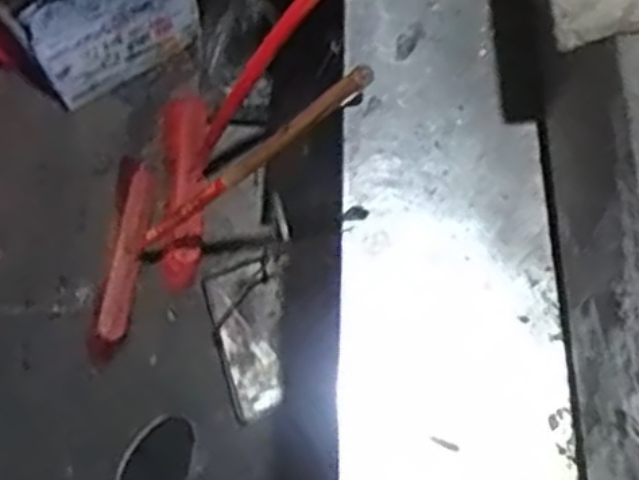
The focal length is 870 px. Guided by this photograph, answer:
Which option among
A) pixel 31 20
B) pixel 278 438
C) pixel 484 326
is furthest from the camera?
pixel 278 438

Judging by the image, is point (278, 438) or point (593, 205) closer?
point (593, 205)

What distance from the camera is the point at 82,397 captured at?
151.9 cm

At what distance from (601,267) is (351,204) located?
0.759 feet

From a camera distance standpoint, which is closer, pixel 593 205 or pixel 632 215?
pixel 632 215

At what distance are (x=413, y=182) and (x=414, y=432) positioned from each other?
0.22 meters

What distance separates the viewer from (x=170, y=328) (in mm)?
1516

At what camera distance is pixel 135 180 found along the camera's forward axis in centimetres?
153.3

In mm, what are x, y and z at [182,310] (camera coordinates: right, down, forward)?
(-235, 119, 1508)

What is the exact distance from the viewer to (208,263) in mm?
1495

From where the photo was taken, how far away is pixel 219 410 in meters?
1.49

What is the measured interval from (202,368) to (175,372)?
4.8 cm

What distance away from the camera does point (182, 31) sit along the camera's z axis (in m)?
1.56

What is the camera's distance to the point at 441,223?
2.657 feet

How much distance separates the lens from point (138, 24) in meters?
1.46

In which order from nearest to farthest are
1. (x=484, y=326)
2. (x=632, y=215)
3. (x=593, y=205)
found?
(x=632, y=215) < (x=593, y=205) < (x=484, y=326)

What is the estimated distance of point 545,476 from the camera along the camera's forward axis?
2.469 feet

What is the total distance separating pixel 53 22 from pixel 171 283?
475mm

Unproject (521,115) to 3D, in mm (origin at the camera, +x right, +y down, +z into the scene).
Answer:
(195, -121, 838)

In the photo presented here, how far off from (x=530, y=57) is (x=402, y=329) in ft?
0.96

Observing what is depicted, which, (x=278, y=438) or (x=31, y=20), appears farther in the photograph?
(x=278, y=438)

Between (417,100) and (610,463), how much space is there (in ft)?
1.18

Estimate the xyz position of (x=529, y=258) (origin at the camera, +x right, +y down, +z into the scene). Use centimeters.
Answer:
(19.1, 1.6, 80.1)
